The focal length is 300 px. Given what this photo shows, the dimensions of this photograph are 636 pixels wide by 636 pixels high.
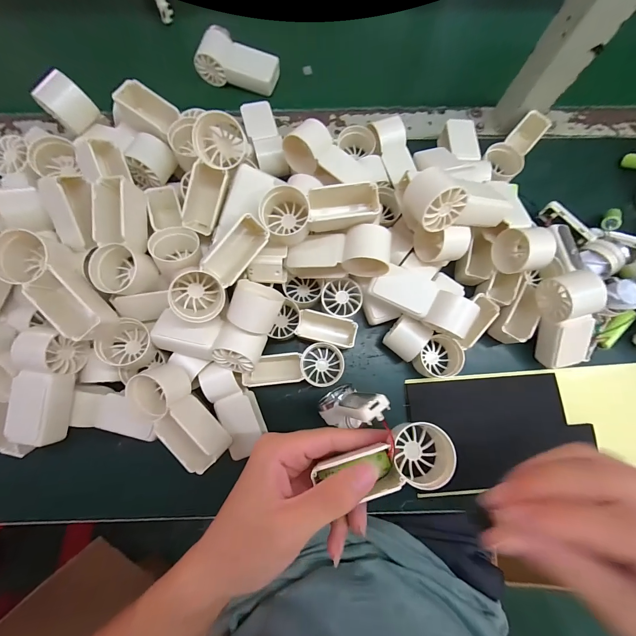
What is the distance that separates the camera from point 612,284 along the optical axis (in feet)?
0.979

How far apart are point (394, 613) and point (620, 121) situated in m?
0.597

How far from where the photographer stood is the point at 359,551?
1.124 ft

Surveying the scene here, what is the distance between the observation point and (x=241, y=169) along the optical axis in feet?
0.831

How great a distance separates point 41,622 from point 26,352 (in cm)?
68.4

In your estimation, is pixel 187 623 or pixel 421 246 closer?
pixel 187 623

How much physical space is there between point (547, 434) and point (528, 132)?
1.159 ft

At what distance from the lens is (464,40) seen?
0.657 meters

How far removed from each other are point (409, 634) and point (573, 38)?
21.03 inches

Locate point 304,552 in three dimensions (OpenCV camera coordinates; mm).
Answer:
(-15, 269, 349)

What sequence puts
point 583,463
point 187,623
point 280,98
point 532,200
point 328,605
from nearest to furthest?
point 583,463 < point 187,623 < point 328,605 < point 532,200 < point 280,98

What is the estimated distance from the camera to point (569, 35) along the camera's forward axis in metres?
0.268

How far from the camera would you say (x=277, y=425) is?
0.299 m

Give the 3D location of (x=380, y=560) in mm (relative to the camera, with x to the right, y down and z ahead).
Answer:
(67, 262, 328)

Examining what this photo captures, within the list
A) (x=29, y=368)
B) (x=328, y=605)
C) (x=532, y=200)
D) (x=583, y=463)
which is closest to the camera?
(x=583, y=463)

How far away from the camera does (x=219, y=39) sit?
361mm

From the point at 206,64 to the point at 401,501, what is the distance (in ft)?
1.727

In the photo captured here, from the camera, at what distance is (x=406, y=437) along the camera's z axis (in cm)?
22.6

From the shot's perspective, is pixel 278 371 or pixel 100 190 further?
pixel 278 371

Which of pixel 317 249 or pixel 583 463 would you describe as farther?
pixel 317 249

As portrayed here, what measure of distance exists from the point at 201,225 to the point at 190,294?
0.247 ft

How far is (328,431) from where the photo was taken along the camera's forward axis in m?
0.217

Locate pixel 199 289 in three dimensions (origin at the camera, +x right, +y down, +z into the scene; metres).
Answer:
(-0.100, -0.024, 0.256)
